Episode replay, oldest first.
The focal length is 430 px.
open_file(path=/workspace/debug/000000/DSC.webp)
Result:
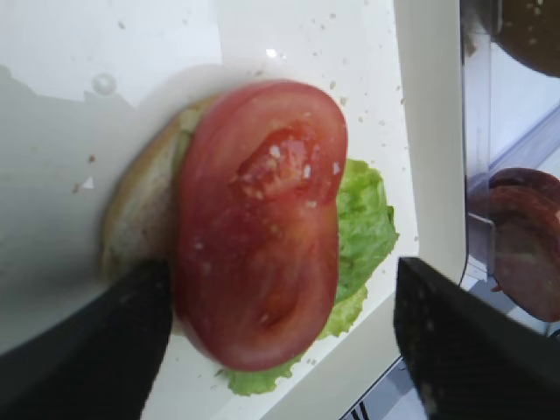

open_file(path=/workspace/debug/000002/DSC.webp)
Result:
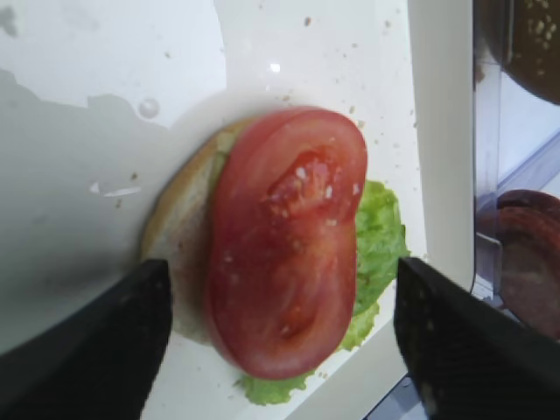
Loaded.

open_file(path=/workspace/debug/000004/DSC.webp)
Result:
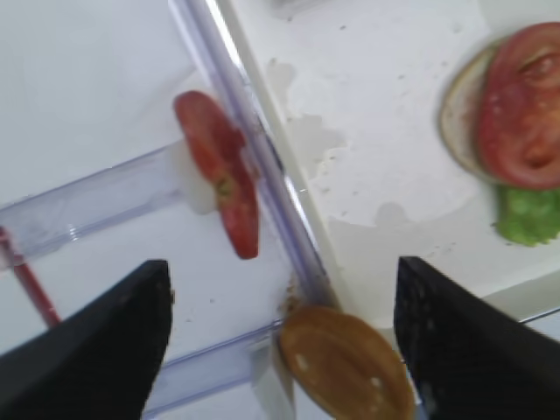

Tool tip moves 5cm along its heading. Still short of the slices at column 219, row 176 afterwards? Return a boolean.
true
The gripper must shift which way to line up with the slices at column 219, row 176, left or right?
left
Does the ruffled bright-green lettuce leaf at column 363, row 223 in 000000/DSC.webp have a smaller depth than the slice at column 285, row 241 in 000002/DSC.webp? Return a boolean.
false
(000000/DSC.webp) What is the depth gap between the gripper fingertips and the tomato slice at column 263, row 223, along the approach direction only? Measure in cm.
1.6
